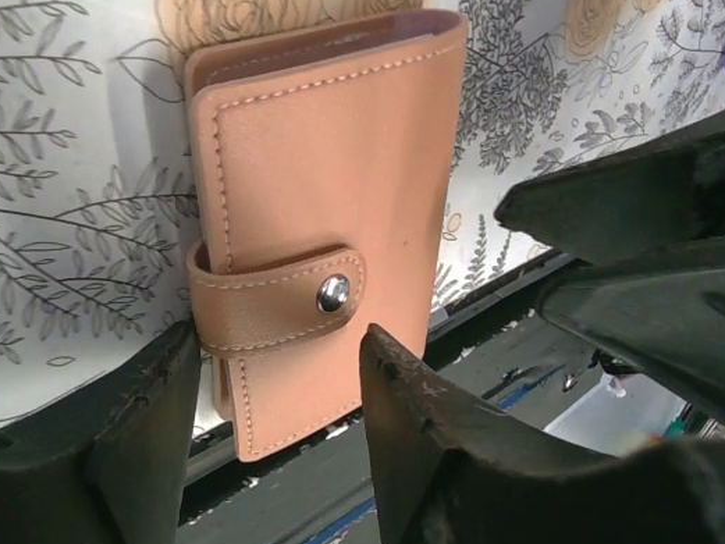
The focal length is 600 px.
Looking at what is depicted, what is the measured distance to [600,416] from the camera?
1.629 feet

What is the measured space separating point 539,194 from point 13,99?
14.4 cm

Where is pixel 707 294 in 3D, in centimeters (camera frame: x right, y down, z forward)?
(7.5, 0.5, 14.3)

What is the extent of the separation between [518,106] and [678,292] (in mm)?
92

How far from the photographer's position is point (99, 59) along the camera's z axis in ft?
0.330

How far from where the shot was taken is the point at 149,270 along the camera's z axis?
0.130 meters

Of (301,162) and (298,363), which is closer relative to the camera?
(301,162)

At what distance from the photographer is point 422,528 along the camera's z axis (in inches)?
3.32

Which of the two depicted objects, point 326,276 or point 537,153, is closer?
point 326,276

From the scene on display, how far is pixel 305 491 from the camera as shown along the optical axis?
226mm

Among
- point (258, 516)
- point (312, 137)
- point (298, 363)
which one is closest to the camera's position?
point (312, 137)

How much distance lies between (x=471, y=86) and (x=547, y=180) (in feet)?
0.118

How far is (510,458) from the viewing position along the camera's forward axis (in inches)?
2.76

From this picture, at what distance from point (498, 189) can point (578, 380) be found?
0.725 ft

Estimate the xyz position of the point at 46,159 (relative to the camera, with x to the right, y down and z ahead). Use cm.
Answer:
(-5.7, -2.0, 10.2)

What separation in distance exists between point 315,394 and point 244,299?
0.045 m

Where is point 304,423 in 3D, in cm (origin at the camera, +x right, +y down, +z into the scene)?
(-1.7, 4.2, 16.5)

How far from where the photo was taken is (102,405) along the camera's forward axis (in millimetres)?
86

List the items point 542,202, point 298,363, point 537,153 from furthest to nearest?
1. point 537,153
2. point 542,202
3. point 298,363

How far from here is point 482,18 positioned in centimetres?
17.3

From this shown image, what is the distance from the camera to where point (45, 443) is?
0.069 meters

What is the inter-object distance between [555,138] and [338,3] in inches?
5.16

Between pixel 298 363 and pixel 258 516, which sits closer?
pixel 298 363
